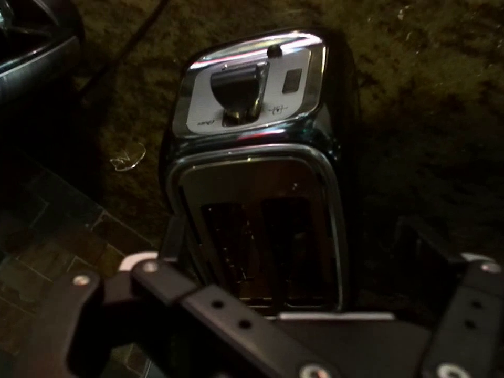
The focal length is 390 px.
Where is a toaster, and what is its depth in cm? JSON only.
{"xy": [258, 151], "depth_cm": 26.6}
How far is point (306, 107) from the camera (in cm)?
27.4
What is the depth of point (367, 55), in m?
0.38
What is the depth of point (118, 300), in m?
0.11
